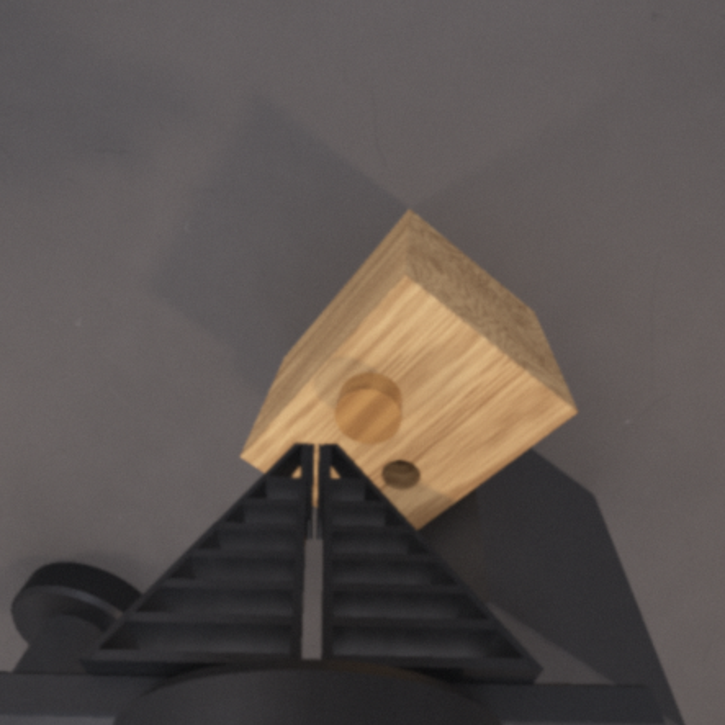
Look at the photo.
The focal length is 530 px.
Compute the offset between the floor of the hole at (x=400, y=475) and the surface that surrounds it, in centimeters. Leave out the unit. 1.2
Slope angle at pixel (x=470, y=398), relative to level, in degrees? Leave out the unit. 0
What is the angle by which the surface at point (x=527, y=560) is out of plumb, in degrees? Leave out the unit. 0
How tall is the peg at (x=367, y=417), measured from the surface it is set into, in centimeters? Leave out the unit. 0.9
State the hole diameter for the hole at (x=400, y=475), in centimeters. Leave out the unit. 1.2
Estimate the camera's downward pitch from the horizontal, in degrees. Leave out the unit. 60
